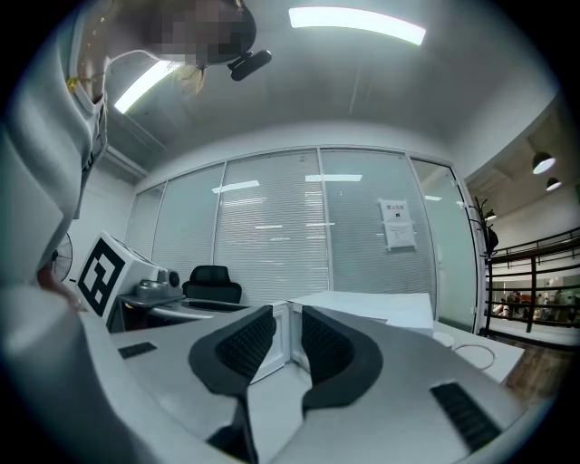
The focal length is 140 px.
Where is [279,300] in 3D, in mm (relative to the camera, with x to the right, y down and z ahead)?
(-88, 506, 1055)

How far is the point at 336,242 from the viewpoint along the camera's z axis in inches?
43.53

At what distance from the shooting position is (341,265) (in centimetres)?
106.2

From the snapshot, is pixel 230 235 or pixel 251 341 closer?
pixel 251 341

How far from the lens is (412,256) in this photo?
0.985 m

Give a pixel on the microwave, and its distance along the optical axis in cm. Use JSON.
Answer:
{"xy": [363, 307], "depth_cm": 33.3}

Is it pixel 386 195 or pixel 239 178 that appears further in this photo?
pixel 239 178

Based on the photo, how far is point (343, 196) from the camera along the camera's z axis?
46.66 inches

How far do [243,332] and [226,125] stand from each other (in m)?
2.526

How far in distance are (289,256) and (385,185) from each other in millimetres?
1168

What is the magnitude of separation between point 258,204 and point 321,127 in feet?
4.109

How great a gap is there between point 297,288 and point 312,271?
7.11 inches

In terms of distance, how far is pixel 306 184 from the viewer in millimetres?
1250

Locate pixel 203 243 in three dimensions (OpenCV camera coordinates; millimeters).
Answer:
(-872, 53, 1242)

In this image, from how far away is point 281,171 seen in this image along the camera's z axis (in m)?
1.318

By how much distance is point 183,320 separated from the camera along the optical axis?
0.270 ft

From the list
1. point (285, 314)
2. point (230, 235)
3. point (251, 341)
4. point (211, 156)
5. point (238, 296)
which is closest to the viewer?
point (251, 341)

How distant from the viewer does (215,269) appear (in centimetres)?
104.9
